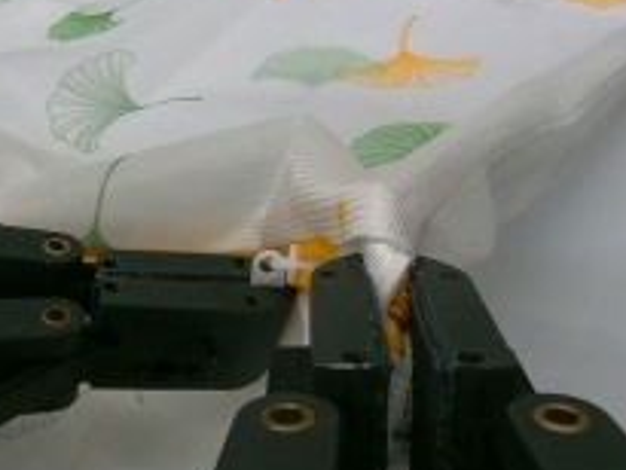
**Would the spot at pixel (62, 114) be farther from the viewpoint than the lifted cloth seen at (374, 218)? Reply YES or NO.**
YES

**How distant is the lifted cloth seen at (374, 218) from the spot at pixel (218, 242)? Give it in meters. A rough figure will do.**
Roughly 0.06m in a straight line.

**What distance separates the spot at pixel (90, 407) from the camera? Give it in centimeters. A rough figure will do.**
About 18cm from the camera.

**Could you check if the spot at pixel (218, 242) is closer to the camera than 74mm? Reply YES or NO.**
NO

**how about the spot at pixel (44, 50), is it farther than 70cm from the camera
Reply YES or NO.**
NO

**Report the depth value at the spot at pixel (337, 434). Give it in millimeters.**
Estimated at 66mm.

